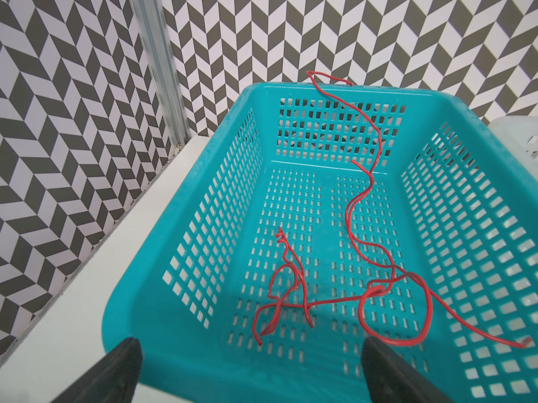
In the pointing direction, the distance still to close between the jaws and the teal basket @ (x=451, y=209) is 6.2 inches.
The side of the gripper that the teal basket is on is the right.
